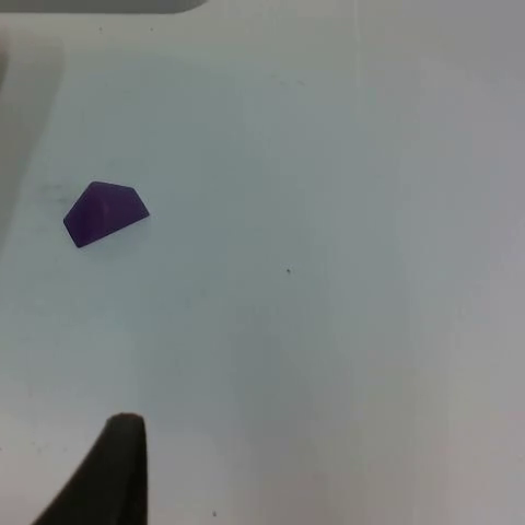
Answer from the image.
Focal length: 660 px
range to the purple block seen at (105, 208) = 46.8 centimetres
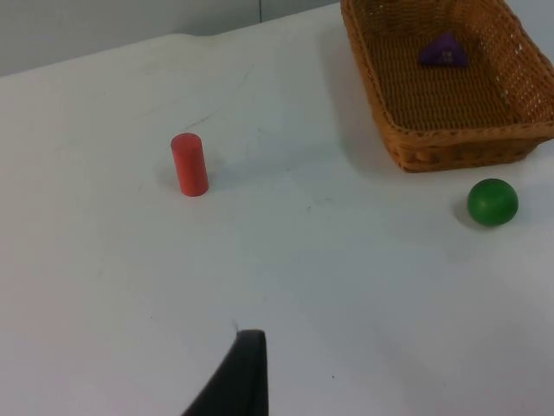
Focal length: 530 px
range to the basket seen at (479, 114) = 60.8 centimetres
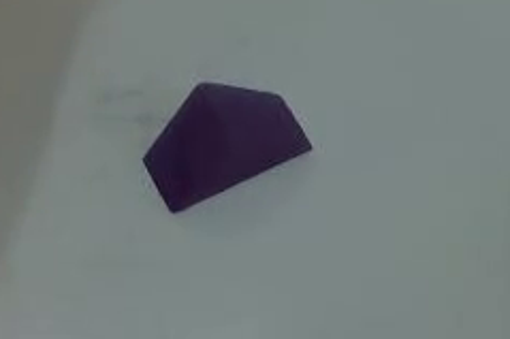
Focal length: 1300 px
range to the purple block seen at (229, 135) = 46.7 centimetres
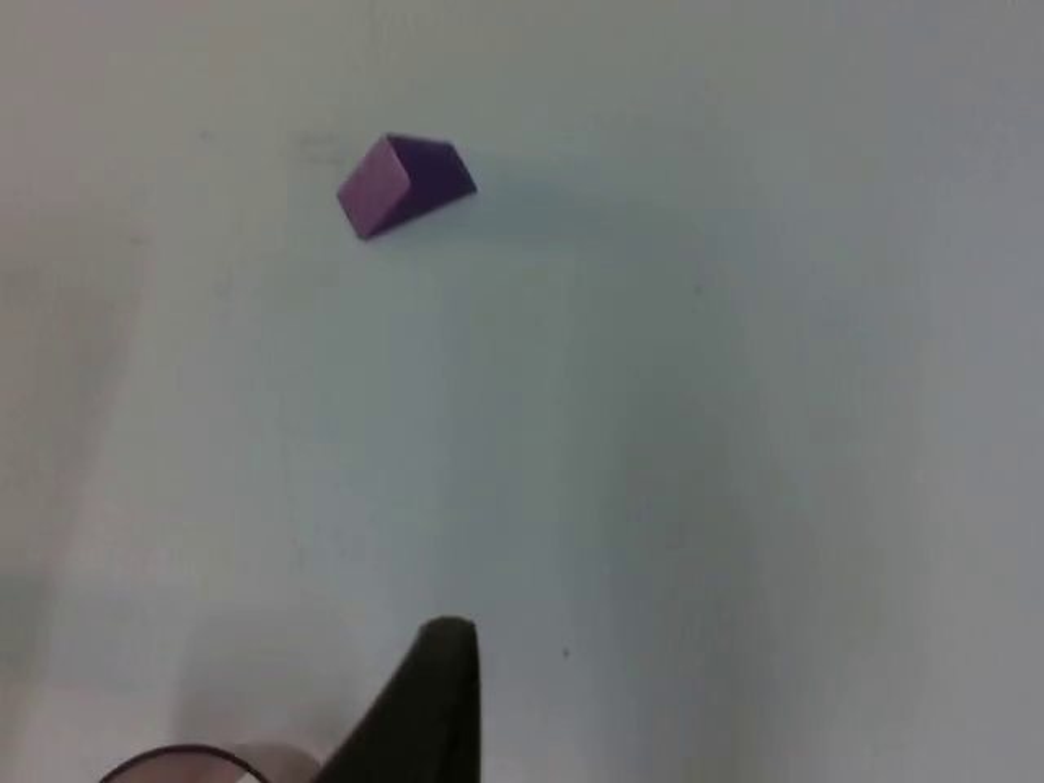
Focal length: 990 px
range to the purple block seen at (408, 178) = 42.5 centimetres
